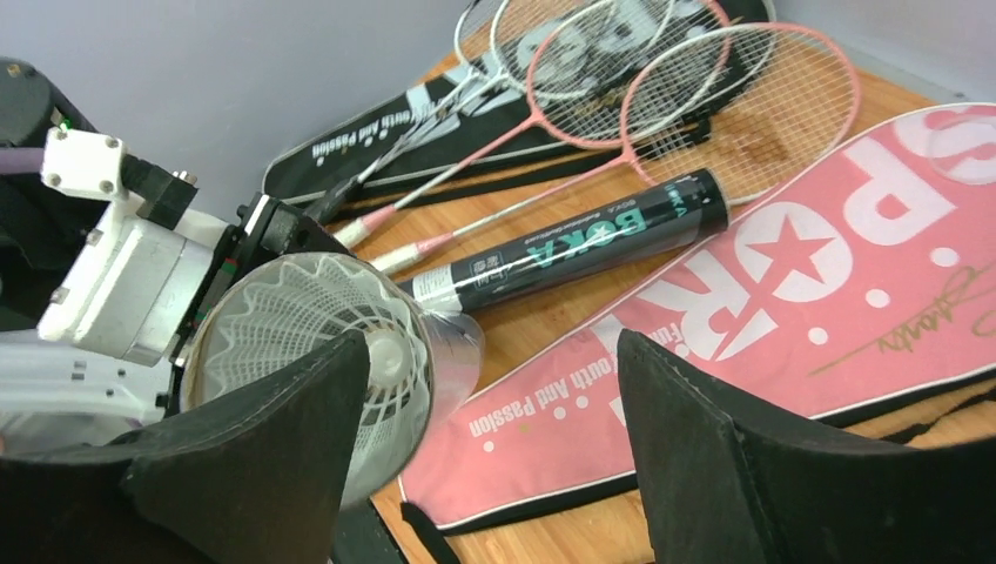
**How far must the end effector move forward until its tips are level with the pink cover at pixel x=828, y=306? Tell me briefly.**
Roughly 19.3cm ahead of the tips.

**Where does the pink cover at pixel x=828, y=306 sit laterally compared with the fingertips? Tell me briefly.**
Best guess: 31.3cm to the right.

